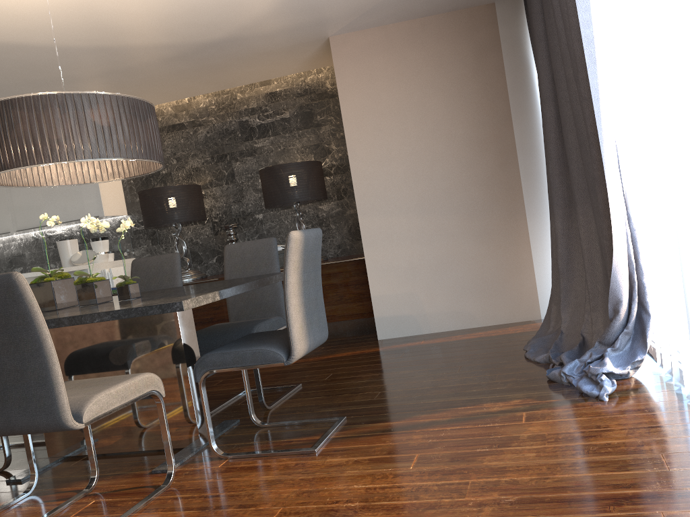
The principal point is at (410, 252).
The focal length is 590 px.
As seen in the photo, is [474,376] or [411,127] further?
[411,127]

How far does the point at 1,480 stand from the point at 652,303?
3262 millimetres

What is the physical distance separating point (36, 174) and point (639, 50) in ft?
9.05

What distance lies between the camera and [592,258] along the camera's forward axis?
3364mm

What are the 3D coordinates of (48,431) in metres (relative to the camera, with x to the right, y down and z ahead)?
(-1.24, 0.62, 2.03)

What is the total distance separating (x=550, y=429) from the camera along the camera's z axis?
7.95ft

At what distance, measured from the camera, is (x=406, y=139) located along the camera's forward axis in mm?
4754

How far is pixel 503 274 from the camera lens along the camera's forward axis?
4.73 metres

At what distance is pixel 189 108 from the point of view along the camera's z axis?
616 cm

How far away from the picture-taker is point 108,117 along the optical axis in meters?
2.69

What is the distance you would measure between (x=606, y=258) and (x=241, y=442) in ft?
6.55

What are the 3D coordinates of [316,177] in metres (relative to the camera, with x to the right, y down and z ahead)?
(-0.87, -0.70, 5.47)

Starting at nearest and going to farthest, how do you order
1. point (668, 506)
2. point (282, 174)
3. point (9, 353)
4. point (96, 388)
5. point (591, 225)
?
point (668, 506) → point (9, 353) → point (96, 388) → point (591, 225) → point (282, 174)

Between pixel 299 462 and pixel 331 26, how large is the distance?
132 inches

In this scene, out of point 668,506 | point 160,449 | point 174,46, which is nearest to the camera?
point 668,506

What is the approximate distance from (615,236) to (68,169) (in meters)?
2.59

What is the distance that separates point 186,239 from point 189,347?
3.72 metres

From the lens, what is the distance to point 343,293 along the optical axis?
5217mm

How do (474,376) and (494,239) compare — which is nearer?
(474,376)

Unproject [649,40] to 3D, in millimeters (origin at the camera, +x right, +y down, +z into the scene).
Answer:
(958, -850, 2367)

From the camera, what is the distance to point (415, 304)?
4844 mm

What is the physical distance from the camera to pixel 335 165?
5868mm

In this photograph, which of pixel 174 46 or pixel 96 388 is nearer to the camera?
pixel 96 388
